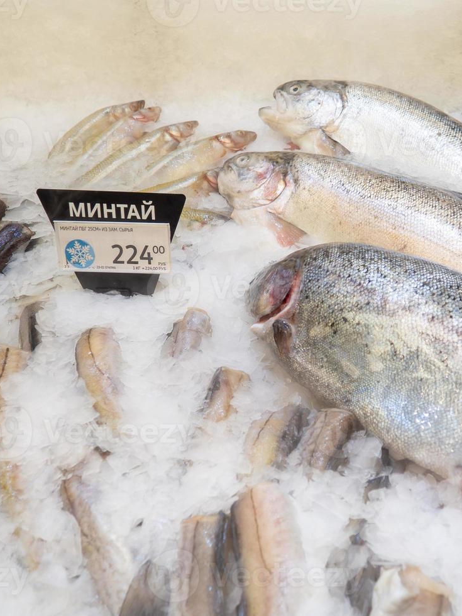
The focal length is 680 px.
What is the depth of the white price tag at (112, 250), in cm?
55.6
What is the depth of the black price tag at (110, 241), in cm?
54.8
